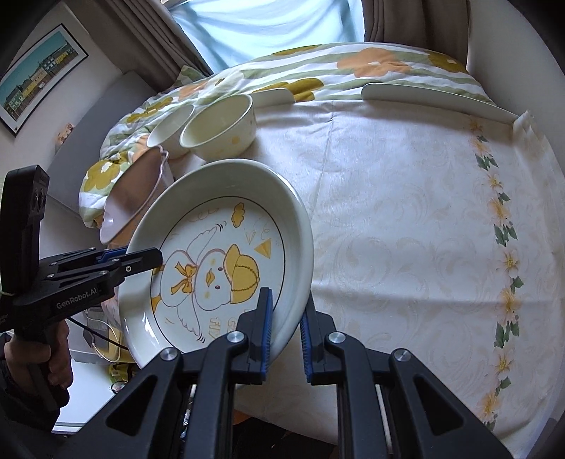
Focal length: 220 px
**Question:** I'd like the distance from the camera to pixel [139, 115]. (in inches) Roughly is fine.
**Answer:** 34 in

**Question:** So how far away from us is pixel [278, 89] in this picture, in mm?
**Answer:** 266 mm

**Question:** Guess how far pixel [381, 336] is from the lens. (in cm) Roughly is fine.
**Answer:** 14 cm

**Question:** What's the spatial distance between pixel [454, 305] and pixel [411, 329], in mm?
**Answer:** 43 mm

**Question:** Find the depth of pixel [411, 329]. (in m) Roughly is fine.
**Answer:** 0.14 m

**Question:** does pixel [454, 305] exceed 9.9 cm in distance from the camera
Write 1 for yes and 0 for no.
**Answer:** 1

